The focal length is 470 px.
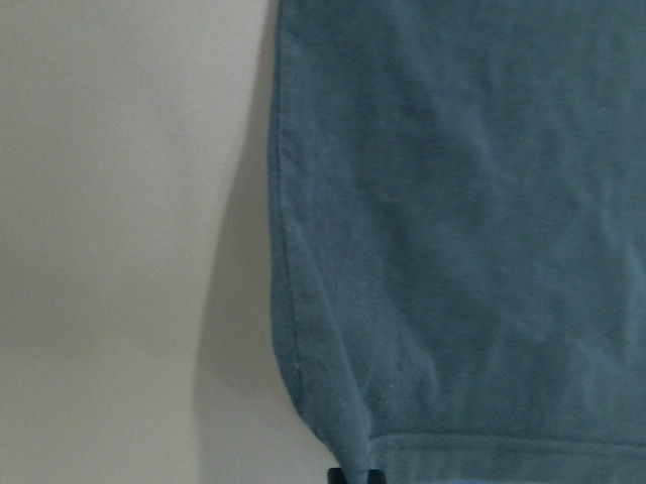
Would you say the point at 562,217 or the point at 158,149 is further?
the point at 562,217

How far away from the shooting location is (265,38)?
16.3 centimetres

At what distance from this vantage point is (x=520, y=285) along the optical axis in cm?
21.3

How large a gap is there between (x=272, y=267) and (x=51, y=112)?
8.6 cm

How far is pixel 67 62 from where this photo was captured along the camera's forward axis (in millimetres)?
144

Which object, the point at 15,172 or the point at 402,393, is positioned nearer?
the point at 15,172

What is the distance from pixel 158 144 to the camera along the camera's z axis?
15.5 centimetres

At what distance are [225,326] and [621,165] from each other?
0.645ft

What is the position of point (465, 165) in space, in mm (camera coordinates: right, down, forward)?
(59, -33, 195)

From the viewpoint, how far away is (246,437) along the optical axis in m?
0.178

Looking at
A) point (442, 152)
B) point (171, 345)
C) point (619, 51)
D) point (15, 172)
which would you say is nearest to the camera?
point (15, 172)

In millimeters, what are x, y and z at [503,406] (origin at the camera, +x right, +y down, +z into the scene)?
(84, 76, 218)

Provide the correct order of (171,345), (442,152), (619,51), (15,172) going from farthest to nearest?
(619,51), (442,152), (171,345), (15,172)

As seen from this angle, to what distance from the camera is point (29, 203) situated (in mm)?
145

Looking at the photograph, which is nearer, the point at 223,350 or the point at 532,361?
the point at 223,350

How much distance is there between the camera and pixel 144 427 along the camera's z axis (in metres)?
0.164

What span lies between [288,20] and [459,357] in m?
0.153

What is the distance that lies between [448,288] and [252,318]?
8.4cm

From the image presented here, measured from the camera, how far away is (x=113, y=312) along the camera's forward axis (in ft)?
0.514

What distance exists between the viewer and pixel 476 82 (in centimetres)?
19.2

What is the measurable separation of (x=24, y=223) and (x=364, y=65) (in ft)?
0.416

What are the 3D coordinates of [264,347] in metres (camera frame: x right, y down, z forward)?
(-0.022, 0.039, 0.176)
